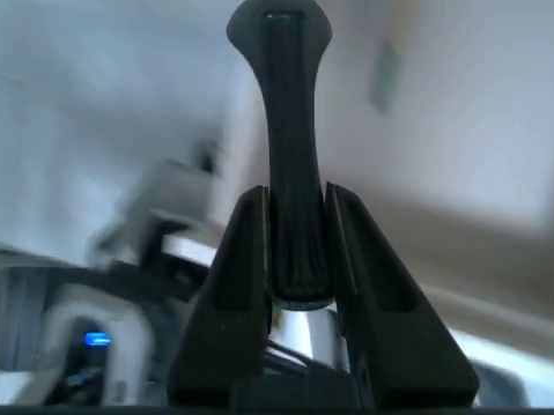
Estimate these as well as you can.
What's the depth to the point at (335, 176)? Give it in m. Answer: Around 0.487 metres
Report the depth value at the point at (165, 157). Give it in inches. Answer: Around 39.1 inches
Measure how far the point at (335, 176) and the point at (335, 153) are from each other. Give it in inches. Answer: Around 1.2 inches
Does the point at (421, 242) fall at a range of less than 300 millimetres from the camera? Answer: Nope
